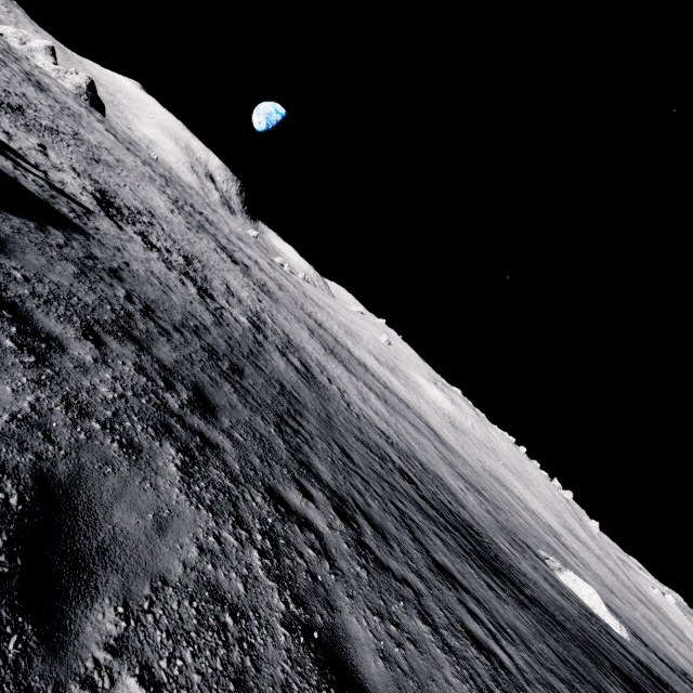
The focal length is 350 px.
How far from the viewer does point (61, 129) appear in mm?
26797

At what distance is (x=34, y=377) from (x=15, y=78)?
45.0 metres

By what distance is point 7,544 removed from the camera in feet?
6.61

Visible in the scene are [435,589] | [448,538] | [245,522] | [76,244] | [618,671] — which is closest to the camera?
[245,522]

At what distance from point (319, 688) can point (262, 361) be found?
12298 millimetres

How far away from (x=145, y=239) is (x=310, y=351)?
1369 centimetres

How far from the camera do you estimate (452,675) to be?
425 centimetres

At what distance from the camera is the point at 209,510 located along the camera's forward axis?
363 cm

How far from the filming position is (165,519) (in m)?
3.07

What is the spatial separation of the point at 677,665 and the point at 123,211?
206 ft

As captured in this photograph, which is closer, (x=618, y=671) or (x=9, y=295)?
(x=9, y=295)

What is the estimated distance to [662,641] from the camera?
44.5 meters

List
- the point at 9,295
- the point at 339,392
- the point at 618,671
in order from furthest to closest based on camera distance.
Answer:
the point at 339,392 > the point at 618,671 > the point at 9,295

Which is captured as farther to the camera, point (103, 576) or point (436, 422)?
point (436, 422)

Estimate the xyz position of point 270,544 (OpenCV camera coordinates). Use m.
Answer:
(-0.86, 2.22, 3.88)

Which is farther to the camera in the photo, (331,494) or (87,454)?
(331,494)

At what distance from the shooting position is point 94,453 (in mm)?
3152

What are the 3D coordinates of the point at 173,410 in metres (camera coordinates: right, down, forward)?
(-2.49, 0.93, 5.00)

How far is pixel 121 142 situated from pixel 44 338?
75.9m

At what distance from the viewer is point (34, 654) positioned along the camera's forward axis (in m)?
1.69

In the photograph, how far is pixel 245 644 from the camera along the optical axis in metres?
2.57

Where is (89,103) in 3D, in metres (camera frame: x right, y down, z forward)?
(-58.73, -55.51, 79.12)

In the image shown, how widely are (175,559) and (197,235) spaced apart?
121 ft
